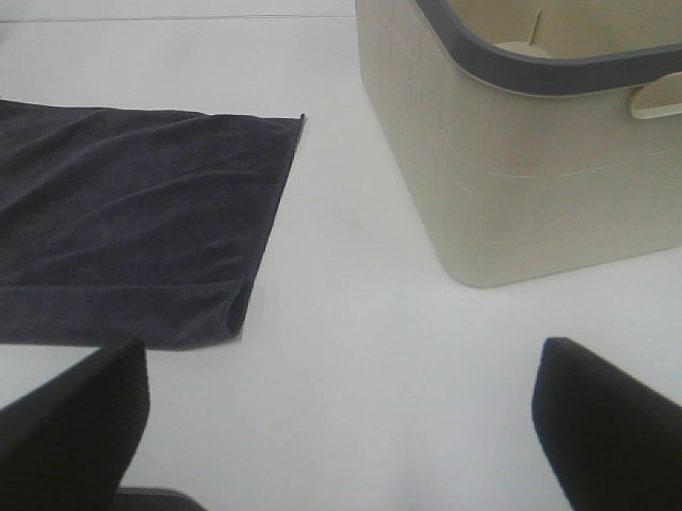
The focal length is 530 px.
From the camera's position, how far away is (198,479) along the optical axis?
0.337m

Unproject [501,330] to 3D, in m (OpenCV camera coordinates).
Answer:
(0.118, 0.069, 0.393)

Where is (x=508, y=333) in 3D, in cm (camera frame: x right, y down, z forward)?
(12.3, 7.1, 39.2)

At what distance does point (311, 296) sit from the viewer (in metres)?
0.418

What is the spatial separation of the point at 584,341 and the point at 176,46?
1.811 ft

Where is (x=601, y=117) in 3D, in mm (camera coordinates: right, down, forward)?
(133, -61, 275)

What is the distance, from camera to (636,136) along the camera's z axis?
11.57 inches

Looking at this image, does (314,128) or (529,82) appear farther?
(314,128)

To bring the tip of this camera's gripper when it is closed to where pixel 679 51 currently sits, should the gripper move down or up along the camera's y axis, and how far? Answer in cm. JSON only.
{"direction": "up", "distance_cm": 11.5}

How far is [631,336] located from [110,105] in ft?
1.779

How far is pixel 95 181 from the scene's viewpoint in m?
0.504

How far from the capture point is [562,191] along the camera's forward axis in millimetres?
326

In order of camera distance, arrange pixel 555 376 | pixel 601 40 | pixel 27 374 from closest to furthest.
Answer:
pixel 555 376 < pixel 27 374 < pixel 601 40

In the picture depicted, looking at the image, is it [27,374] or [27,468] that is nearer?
[27,468]

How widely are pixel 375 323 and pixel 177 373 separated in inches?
5.81

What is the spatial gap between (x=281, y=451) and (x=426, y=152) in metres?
0.226

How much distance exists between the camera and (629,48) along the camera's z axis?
0.475 metres

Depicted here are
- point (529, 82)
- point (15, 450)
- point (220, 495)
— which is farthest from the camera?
point (220, 495)

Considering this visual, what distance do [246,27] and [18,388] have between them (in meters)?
0.485

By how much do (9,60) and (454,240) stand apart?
1.928ft

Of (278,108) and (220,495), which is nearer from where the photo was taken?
(220,495)

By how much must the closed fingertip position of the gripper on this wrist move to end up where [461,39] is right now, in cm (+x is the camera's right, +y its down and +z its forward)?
(5.8, -12.7, 13.9)

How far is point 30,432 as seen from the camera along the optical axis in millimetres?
78

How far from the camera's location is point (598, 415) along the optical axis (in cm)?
9.6

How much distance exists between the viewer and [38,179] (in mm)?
502

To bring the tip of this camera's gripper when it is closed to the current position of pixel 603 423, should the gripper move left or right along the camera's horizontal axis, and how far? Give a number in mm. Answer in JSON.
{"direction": "right", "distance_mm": 46}

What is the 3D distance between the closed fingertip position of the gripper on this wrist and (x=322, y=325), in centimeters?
28.4
